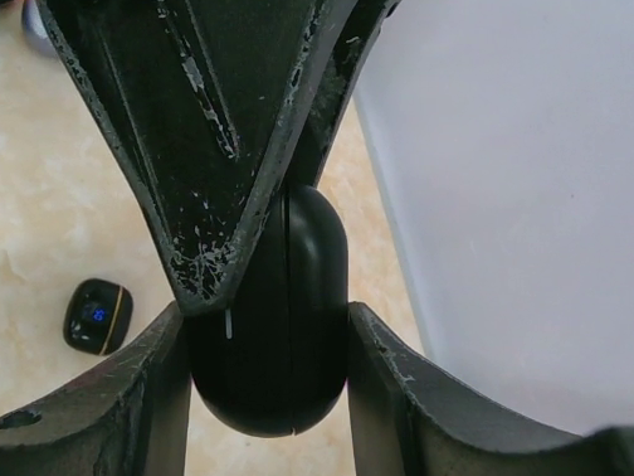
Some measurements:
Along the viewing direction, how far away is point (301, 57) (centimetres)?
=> 10.4cm
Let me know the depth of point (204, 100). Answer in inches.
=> 4.3in
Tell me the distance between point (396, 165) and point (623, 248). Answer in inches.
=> 10.1in
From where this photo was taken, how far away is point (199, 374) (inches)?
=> 5.2in
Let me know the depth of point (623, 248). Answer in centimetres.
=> 49.2cm
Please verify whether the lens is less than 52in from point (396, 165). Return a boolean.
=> true
